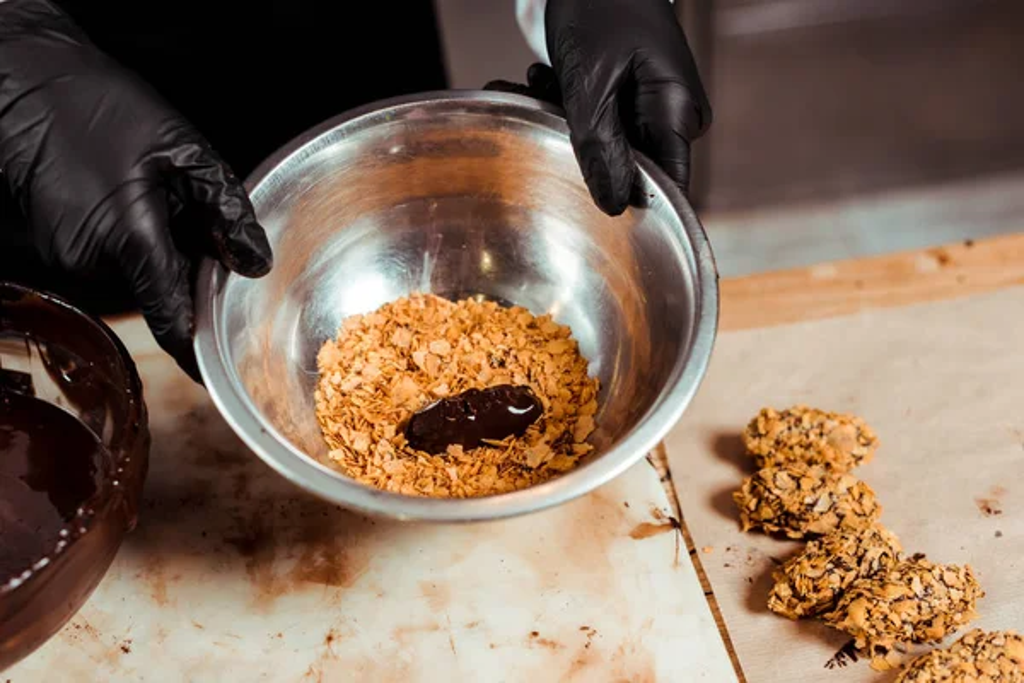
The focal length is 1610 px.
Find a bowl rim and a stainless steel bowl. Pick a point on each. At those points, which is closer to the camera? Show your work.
Bowl rim: pixel (482, 506), depth ≈ 69.4 cm
Stainless steel bowl: pixel (458, 241), depth ≈ 88.5 cm
Compare the depths: 69.4 < 88.5
Closer: bowl rim
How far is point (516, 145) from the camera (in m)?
0.841
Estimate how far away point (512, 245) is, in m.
0.882
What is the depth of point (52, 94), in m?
0.771
